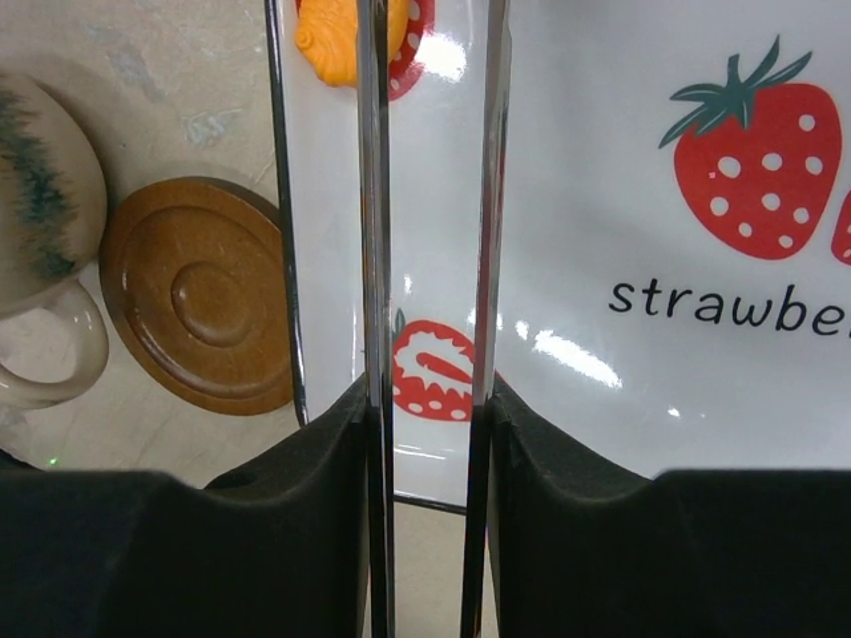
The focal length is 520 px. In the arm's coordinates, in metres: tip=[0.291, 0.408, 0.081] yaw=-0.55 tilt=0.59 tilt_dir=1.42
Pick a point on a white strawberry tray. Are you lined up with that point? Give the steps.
White strawberry tray: pixel (599, 174)
Going straight down, the gripper lands at: (470, 313)
Offset right in the picture ~ 0.043 m
Offset up in the picture ~ 0.054 m
Picture right, in the arm's axes = (cos(yaw), sin(yaw)) = (cos(-0.55), sin(-0.55)) = (0.853, -0.523)
Picture up, in the arm's axes = (-sin(yaw), cos(yaw)) = (0.523, 0.853)
Move = offset right * picture right + offset up * picture up = 0.043 * (0.853, -0.523) + 0.054 * (0.523, 0.853) = (0.065, 0.024) m
New position = tip + move = (0.291, 0.408) + (0.065, 0.024) = (0.356, 0.432) m
Distance to move = sqrt(0.065**2 + 0.024**2) = 0.069 m
Lined up (within 0.02 m)? 0.069 >= 0.02, so no
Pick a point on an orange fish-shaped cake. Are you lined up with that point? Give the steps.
Orange fish-shaped cake: pixel (349, 32)
Going straight down, the gripper lands at: (470, 313)
Offset right in the picture ~ -0.034 m
Offset up in the picture ~ 0.096 m
Picture right, in the arm's axes = (cos(yaw), sin(yaw)) = (cos(-0.55), sin(-0.55)) = (0.853, -0.523)
Picture up, in the arm's axes = (-sin(yaw), cos(yaw)) = (0.523, 0.853)
Move = offset right * picture right + offset up * picture up = -0.034 * (0.853, -0.523) + 0.096 * (0.523, 0.853) = (0.021, 0.100) m
New position = tip + move = (0.291, 0.408) + (0.021, 0.100) = (0.312, 0.508) m
Distance to move = sqrt(0.021**2 + 0.100**2) = 0.102 m
Lined up (within 0.02 m)? 0.102 >= 0.02, so no
